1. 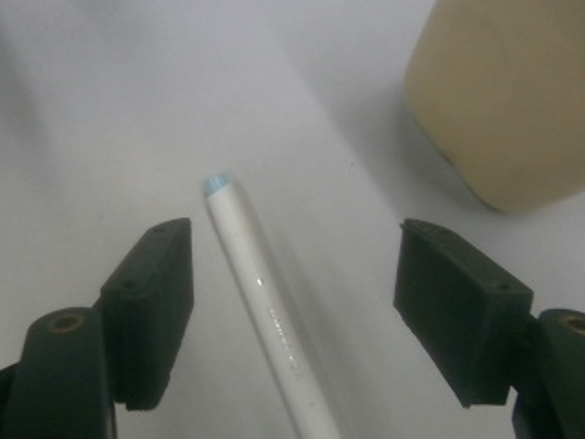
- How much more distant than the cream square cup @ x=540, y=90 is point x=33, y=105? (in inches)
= 2.2
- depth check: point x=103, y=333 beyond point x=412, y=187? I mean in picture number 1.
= No
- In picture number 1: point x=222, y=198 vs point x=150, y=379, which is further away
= point x=222, y=198
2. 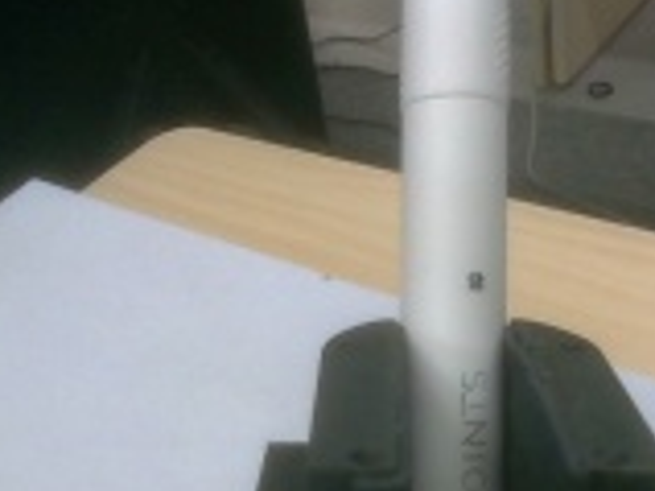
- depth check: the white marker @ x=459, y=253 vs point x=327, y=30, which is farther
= point x=327, y=30
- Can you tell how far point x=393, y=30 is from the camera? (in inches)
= 80.9
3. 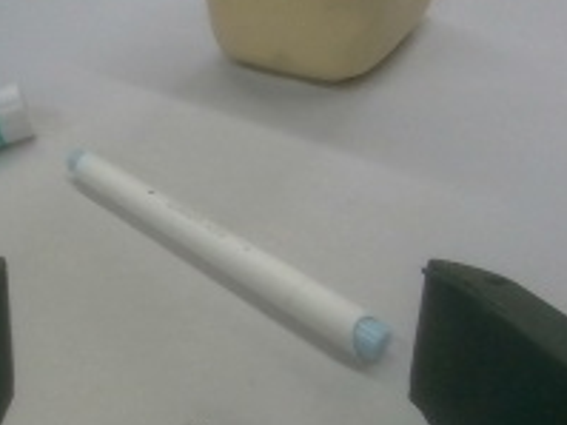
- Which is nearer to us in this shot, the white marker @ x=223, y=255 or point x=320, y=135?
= white marker @ x=223, y=255
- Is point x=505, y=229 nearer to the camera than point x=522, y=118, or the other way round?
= point x=505, y=229
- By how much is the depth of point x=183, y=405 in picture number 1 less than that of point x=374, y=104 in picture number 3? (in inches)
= 5.1
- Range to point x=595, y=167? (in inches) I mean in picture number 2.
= 59.7
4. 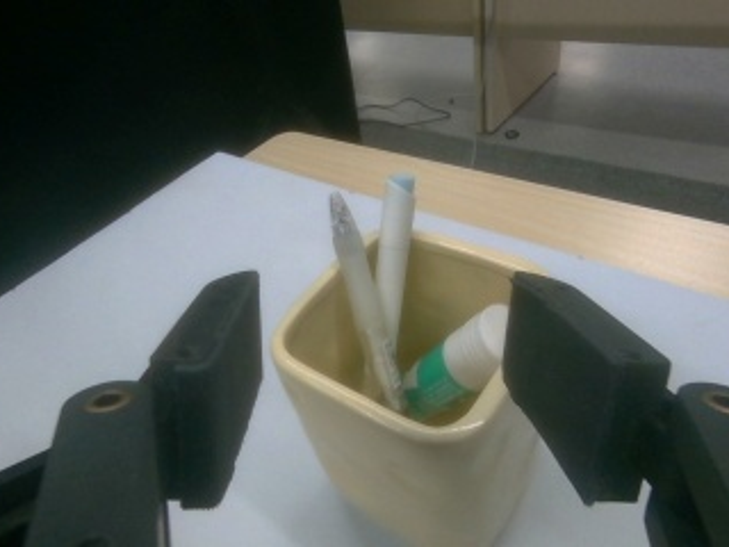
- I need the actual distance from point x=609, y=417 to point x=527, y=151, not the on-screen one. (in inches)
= 66.5
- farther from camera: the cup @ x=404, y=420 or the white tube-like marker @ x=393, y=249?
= white tube-like marker
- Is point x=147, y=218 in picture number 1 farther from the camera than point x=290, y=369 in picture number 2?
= No
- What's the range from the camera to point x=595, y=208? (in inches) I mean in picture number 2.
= 56.3
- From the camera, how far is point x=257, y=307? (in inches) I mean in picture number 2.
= 14.4
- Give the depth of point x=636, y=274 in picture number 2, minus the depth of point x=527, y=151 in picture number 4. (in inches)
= -50.1
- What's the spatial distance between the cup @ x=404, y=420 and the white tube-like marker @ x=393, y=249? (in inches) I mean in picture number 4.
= 2.9
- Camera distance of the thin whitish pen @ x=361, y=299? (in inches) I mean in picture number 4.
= 7.6
